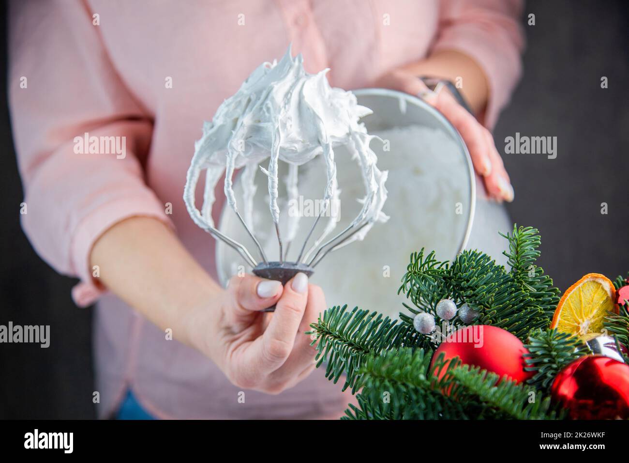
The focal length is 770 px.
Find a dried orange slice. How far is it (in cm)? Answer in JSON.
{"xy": [585, 305], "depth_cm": 50.5}
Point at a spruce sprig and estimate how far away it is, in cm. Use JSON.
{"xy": [485, 285], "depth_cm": 49.3}
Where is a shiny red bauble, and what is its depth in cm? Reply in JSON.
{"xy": [486, 350], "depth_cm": 45.0}
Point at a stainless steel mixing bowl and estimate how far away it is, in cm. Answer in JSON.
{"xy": [397, 245], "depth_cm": 73.0}
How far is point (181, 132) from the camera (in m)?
0.850
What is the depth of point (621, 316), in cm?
50.1
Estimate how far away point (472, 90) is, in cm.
89.8
